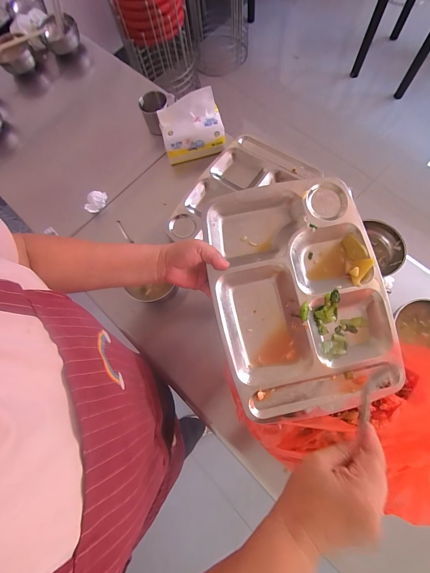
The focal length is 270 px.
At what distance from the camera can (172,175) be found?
2.308ft

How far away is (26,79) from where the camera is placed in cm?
92.5

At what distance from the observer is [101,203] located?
26.30 inches

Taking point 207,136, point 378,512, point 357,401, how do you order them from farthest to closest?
point 207,136 > point 357,401 > point 378,512

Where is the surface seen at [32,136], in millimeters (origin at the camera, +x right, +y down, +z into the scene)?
(-706, -581, 1036)

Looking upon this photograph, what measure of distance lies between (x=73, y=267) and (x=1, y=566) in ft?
0.958

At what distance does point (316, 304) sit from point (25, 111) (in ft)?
4.036

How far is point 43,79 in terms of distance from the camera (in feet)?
3.044

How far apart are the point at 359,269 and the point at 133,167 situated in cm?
102.6

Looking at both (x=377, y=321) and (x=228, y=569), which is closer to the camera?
(x=228, y=569)

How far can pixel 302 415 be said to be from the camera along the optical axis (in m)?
0.371

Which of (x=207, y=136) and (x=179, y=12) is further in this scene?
(x=179, y=12)

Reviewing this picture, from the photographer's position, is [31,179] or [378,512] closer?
[378,512]

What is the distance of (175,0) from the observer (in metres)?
1.279

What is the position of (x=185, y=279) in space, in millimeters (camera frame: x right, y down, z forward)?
(-46, -11, 409)

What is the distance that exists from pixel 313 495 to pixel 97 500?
0.185 metres

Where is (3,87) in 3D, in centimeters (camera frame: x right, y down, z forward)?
(-71.3, -67.3, 90.3)

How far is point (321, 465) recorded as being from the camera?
0.850 feet

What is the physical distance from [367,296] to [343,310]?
4.0 centimetres

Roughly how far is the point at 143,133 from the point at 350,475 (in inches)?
45.46

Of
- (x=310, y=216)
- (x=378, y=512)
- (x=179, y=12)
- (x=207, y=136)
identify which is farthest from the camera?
(x=179, y=12)

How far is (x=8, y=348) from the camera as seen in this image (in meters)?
0.187

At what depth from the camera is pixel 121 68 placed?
871 millimetres
